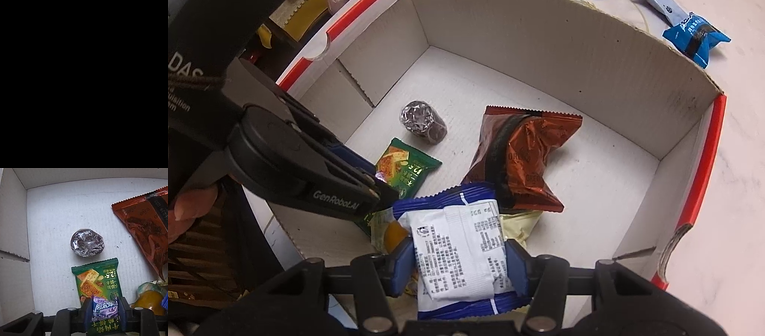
Q1. Less than 200 millimetres between the lens and the green cracker pack @ (x=98, y=278)? (Y/N)
A1. Y

Q2. In this picture, how far from the camera is the small purple candy @ (x=104, y=308)? No need to be exact.
A2. 165 millimetres

Q3. Roughly how far is the small purple candy @ (x=104, y=308) from the spot at pixel (x=2, y=261) in the actual scene? No need to be exact.
A3. 113 millimetres

Q4. Along the viewing direction, how far away is the spot at pixel (x=144, y=329)? No need to be exact.
A4. 70 millimetres

Q5. closer one? the spot at pixel (x=2, y=261) / the spot at pixel (x=128, y=218)
A5. The spot at pixel (x=2, y=261)

